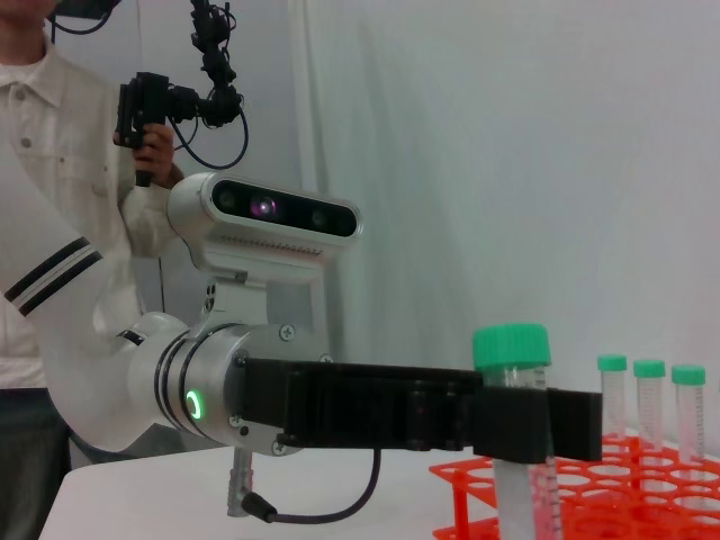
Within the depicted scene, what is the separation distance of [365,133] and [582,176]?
54.8 centimetres

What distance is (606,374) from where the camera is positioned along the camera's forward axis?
2.041 feet

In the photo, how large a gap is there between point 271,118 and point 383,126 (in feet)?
1.227

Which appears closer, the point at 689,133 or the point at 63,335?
the point at 63,335

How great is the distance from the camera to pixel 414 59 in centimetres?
108.7

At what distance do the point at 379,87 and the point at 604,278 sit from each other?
23.08 inches

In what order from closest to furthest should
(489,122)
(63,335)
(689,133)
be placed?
(63,335) → (689,133) → (489,122)

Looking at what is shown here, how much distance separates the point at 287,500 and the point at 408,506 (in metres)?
0.125

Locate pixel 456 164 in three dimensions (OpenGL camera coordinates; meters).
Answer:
(0.131, 0.158, -1.008)

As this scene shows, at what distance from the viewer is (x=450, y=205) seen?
1031 millimetres

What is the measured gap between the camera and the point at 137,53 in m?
1.435

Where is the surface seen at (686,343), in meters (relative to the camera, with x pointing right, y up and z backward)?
(0.315, -0.071, -0.679)

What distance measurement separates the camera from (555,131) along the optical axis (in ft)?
2.707

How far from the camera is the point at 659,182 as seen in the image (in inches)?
27.24

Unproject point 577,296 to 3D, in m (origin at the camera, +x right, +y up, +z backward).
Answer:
(0.249, -0.029, -0.811)

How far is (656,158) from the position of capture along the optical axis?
0.694 metres

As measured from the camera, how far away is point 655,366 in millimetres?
582

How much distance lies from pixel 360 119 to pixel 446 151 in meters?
0.288

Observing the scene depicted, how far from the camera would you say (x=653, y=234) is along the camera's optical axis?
0.705m

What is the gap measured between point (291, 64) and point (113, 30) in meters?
0.366

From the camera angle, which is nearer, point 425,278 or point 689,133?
point 689,133

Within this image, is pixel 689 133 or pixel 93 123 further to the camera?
pixel 93 123

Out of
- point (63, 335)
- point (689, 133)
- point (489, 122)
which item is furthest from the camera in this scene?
point (489, 122)
